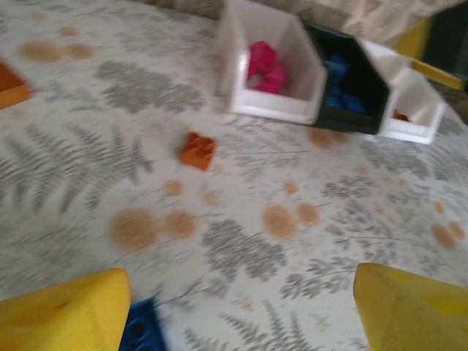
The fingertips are 0.15 meters off the work surface.
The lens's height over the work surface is 0.24 meters.
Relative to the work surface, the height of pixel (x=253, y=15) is 0.06 meters.
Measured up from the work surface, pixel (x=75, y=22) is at 0.00 meters.
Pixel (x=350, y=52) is 0.06 meters above the work surface.
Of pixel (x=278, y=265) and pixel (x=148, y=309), pixel (x=278, y=265) is lower.
